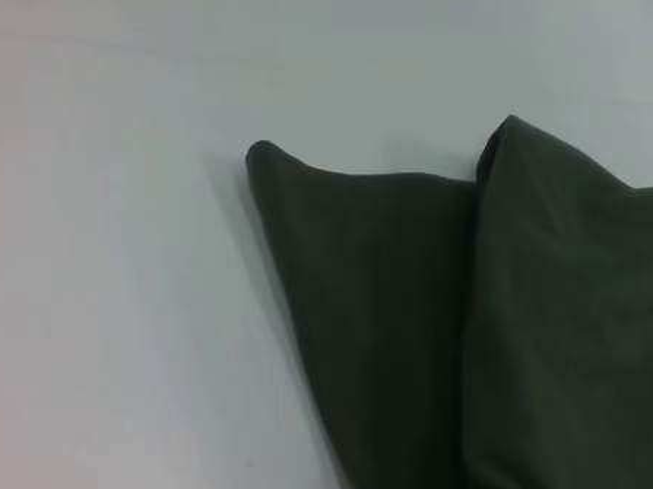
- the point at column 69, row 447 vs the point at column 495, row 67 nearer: the point at column 69, row 447
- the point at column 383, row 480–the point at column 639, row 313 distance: 125 mm
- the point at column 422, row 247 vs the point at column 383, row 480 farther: the point at column 422, row 247
